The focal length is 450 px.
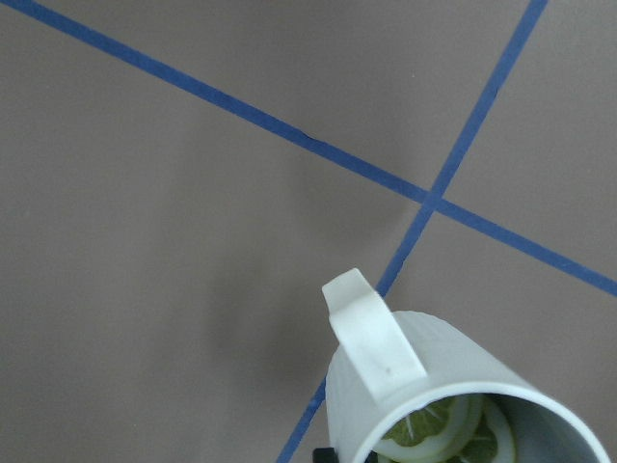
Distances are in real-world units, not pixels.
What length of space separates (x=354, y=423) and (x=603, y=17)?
0.956ft

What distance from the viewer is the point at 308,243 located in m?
0.323

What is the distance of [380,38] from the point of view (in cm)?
28.6

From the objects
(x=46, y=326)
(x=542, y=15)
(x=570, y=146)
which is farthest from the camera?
(x=46, y=326)

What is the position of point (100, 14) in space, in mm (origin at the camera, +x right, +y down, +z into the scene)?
(-134, -141, 288)

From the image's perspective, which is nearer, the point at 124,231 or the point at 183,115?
the point at 183,115

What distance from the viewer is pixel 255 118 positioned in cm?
30.2

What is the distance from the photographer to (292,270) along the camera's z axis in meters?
0.329

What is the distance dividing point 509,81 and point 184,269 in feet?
0.846

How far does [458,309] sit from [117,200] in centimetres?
26.0

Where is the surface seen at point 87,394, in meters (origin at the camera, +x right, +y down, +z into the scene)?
(-0.179, 0.130, 0.361)

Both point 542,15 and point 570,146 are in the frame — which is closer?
point 542,15

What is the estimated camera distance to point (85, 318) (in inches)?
13.52

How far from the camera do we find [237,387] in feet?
1.166

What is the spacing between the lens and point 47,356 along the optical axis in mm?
353

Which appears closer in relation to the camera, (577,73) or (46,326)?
(577,73)

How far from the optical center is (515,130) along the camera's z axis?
299mm

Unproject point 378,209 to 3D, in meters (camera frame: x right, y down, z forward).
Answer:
(0.049, -0.017, 0.315)

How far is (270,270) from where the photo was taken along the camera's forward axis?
1.080 feet

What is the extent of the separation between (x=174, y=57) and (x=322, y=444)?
0.313m

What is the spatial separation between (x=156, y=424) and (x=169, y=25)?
11.92 inches

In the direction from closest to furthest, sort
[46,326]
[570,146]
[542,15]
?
1. [542,15]
2. [570,146]
3. [46,326]

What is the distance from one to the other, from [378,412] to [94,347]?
0.925 feet
